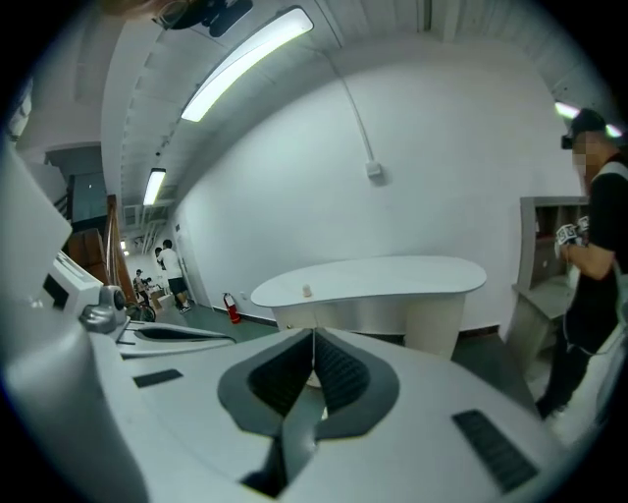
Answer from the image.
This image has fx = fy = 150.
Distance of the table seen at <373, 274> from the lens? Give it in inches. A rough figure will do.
about 28 in
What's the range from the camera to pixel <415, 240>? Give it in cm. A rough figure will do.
about 84 cm
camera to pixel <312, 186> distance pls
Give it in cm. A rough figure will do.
about 106 cm
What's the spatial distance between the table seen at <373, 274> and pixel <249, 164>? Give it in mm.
about 1451 mm
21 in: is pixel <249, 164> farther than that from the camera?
yes
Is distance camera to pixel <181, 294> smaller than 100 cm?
no
